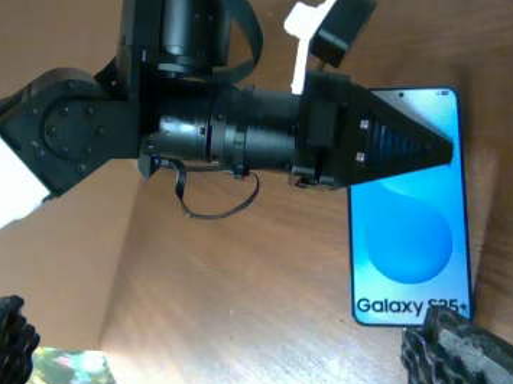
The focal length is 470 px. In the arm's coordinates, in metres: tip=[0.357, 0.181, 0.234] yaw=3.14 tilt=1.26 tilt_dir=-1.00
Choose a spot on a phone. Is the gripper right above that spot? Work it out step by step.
Phone: at (408, 207)
Where the gripper would land: right of the picture
Error right in the picture ≈ -0.100 m
Error up in the picture ≈ 0.102 m
Picture right, in the arm's axes = (cos(yaw), sin(yaw)) = (cos(3.14), sin(3.14)) = (-1.000, 0.002)
Picture up, in the arm's axes = (-sin(yaw), cos(yaw)) = (-0.002, -1.000)
Move = error right × picture right + error up × picture up = -0.100 × (-1.000, 0.002) + 0.102 × (-0.002, -1.000) = (0.100, -0.102) m
New position = tip + move = (0.357, 0.181) + (0.100, -0.102) = (0.457, 0.079) m
Length of the move = √(0.100² + (-0.102)²) = 0.143 m
Lined up (within 0.02 m)? 0.143 ≥ 0.02, so no
